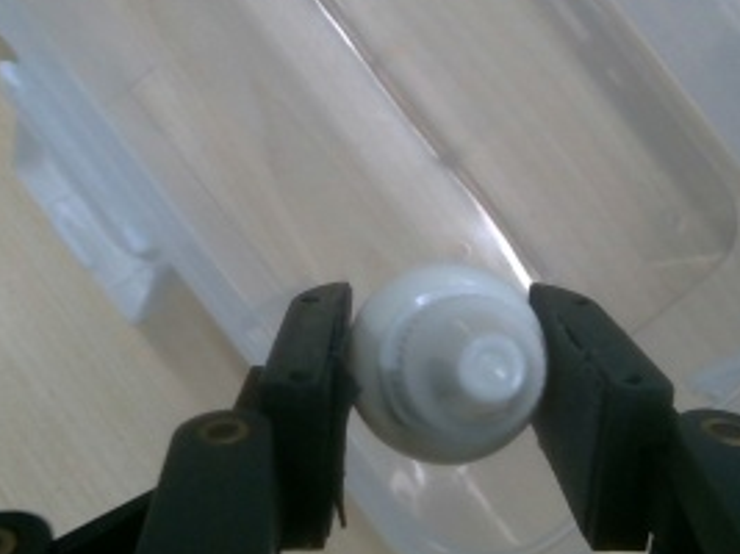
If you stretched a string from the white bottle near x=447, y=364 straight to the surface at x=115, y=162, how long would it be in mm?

115

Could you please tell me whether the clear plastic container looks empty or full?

It looks empty.

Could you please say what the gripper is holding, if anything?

The gripper is holding a white, rounded object that looks like a bottle seen from the top.

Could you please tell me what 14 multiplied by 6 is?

It is 84.

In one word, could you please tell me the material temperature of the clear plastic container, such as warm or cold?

Sorry, I can't tell its temperature from a photo.

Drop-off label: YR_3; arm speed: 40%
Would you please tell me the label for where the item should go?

YR_3

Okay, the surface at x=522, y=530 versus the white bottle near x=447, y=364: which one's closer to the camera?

white bottle near x=447, y=364

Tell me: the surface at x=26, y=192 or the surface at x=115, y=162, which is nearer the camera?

surface at x=115, y=162

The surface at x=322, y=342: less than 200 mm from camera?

Yes.

